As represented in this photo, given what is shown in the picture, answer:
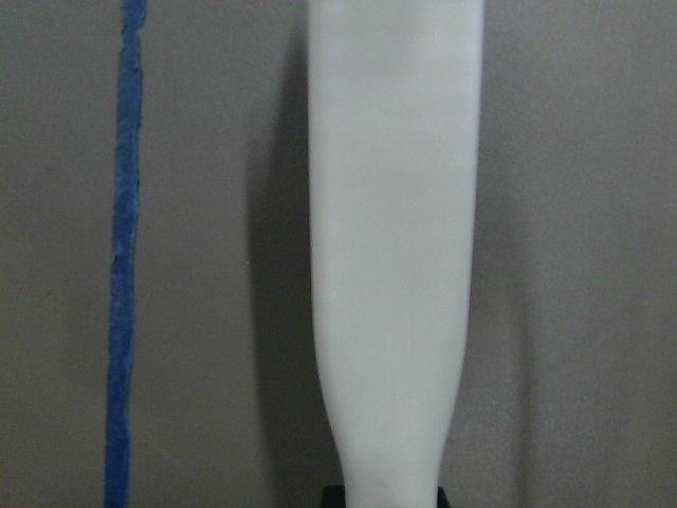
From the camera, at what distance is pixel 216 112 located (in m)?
0.19

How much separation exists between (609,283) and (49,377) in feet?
0.73

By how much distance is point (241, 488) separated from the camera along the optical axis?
0.19 metres

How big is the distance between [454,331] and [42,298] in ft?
0.54

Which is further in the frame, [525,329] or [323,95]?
[525,329]

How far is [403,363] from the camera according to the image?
0.333 feet

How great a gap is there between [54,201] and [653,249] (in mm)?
234

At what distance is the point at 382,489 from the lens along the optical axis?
4.09 inches

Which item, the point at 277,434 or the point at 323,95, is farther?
the point at 277,434

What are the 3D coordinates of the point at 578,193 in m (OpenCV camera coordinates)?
(0.093, -0.023, 0.190)

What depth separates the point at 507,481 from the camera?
193 millimetres

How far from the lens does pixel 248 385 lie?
7.54 inches

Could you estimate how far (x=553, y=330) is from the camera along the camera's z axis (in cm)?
19.1

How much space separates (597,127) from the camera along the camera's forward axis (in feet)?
0.62

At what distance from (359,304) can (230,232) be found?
0.10 meters

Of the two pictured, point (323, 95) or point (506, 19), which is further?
point (506, 19)

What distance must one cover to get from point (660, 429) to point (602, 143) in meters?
0.12

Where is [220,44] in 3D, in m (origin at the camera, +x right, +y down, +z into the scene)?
(-0.046, -0.080, 0.188)

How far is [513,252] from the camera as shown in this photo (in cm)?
19.1

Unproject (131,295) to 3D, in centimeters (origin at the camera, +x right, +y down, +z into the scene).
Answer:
(-8.1, 1.7, 19.1)

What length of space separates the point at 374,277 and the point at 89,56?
15.8 cm
